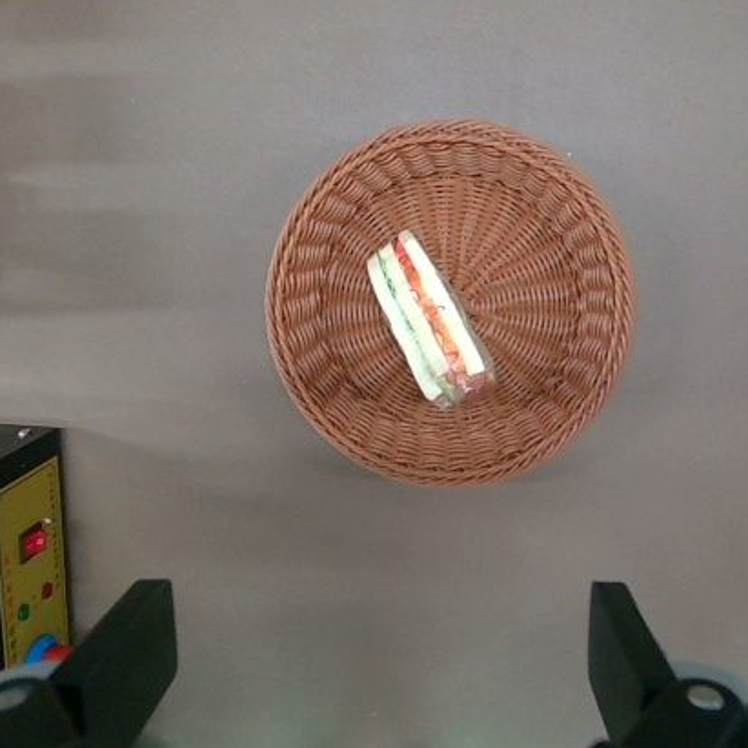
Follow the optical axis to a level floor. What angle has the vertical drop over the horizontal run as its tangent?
About 77°.

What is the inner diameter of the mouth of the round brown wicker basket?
About 27.3 cm.

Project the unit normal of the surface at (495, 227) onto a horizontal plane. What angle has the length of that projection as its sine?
About 3°.

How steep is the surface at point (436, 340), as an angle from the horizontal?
About 40°.

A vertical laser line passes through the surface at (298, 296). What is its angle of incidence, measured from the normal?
About 60°.

